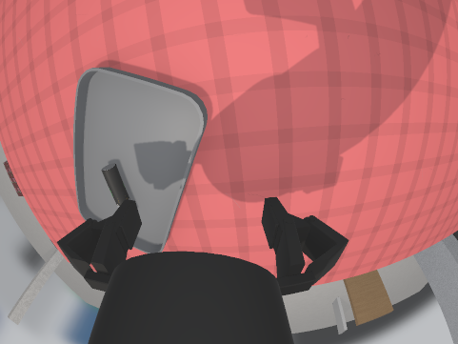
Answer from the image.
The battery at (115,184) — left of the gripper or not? Yes.
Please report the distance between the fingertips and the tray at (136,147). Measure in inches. Around 2.8 in.
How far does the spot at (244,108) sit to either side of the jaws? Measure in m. 0.031 m to the right.
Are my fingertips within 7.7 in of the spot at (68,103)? Yes.
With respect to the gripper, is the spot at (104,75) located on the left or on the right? Left.
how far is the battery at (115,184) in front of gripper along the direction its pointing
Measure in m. Around 0.026 m.
